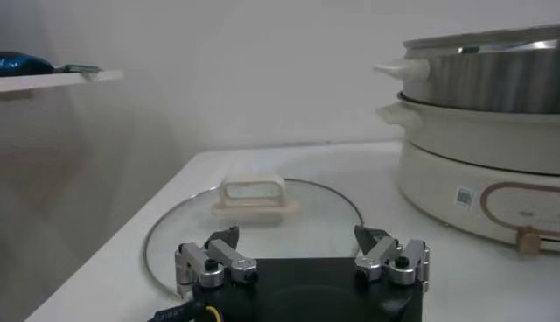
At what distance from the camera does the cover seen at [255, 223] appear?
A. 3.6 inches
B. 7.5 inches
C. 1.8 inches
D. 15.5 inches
D
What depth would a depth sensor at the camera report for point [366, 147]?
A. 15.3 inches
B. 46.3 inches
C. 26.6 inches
C
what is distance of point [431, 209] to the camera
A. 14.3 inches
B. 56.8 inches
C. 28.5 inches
A
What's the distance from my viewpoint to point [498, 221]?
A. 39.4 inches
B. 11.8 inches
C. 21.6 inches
B
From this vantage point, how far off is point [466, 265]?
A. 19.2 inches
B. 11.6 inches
B
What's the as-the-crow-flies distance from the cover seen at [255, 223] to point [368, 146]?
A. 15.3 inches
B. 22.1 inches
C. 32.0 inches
A
